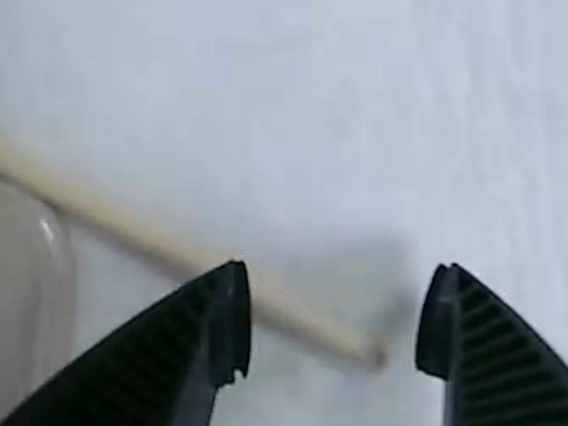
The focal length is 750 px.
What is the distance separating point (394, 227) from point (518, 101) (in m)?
0.04

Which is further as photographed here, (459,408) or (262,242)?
(262,242)

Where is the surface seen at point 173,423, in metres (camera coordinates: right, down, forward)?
(-0.015, 0.028, 0.101)

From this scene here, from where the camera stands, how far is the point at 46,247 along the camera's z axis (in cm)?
16.4

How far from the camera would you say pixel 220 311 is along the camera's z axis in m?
0.13

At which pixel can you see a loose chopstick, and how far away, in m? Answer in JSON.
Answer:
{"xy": [82, 207], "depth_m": 0.164}

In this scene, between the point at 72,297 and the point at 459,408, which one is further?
the point at 72,297

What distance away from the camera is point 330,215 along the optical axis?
0.16 metres

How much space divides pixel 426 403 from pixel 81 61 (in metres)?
0.10

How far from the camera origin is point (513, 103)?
15.9 cm

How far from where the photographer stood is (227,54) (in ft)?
0.53

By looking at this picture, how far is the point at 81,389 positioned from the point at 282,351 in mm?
63

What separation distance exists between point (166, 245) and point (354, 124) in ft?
0.16

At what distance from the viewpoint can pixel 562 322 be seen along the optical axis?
6.22 inches

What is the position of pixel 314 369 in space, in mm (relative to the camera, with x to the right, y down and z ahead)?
(6, 33, 161)

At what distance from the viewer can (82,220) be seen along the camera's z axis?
0.17 m

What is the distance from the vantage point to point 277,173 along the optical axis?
0.531ft
